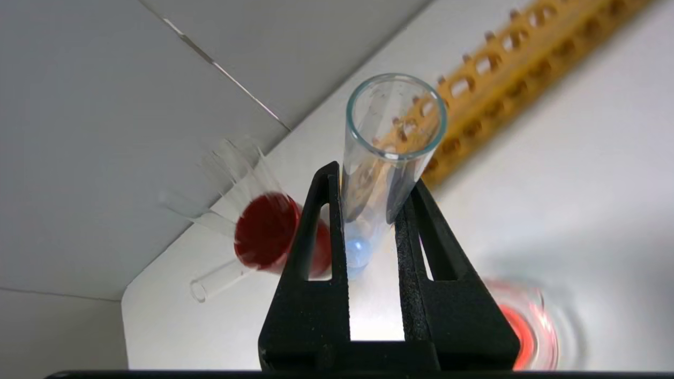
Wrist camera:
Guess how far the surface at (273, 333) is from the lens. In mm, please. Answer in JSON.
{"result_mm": 71}

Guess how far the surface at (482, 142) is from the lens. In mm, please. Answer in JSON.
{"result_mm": 362}

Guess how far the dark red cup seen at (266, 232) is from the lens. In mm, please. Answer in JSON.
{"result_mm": 385}

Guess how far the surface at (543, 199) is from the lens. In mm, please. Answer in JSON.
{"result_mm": 322}

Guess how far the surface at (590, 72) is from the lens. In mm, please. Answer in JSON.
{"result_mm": 343}

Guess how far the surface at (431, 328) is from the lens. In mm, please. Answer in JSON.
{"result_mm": 71}

